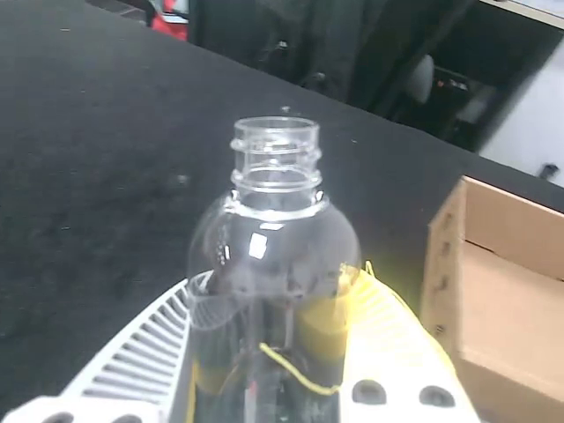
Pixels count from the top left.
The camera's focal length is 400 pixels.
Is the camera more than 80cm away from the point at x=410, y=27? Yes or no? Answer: No
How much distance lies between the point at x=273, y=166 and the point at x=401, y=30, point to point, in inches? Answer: Somewhere around 25.3in.
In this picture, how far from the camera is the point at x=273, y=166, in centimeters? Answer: About 8.4cm.
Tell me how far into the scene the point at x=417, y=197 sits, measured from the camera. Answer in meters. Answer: The point at x=417, y=197 sits about 0.348m away.
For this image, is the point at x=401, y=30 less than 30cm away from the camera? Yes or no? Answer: No
